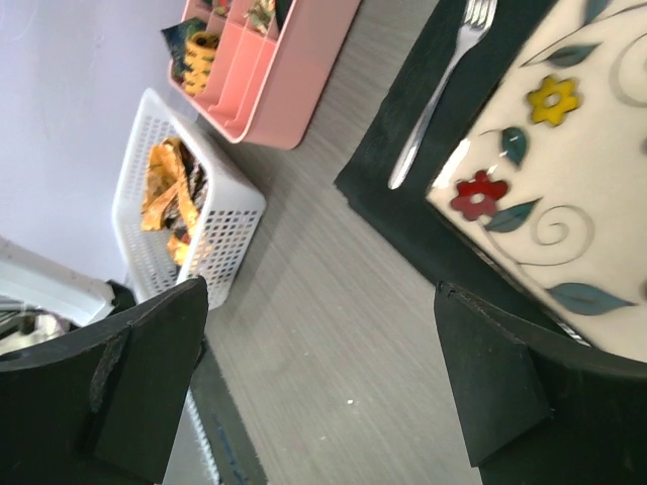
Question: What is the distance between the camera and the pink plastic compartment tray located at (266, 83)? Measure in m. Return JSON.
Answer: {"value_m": 0.411}

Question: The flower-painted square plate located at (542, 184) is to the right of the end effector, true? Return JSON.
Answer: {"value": true}

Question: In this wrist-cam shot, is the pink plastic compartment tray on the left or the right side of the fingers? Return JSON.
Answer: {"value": "left"}

